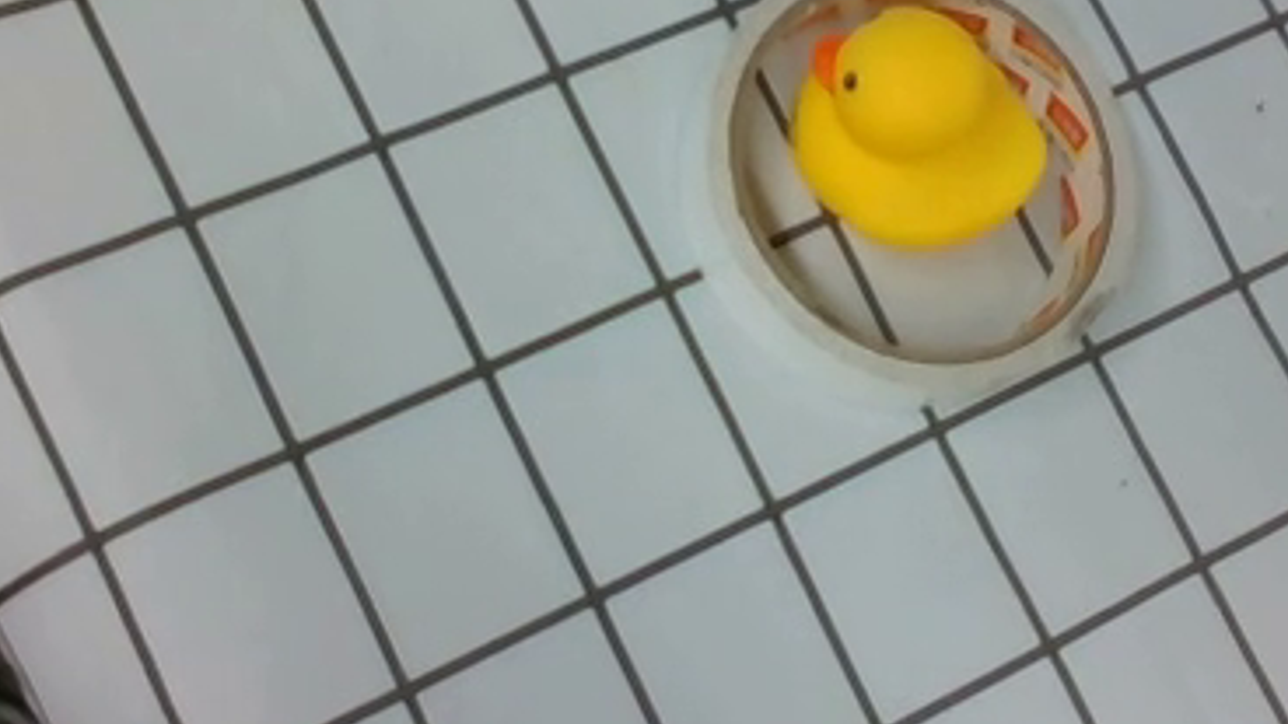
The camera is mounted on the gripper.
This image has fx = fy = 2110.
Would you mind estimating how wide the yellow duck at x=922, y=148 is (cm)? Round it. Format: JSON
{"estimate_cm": 4}
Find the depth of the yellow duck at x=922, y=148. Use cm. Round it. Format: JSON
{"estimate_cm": 40}
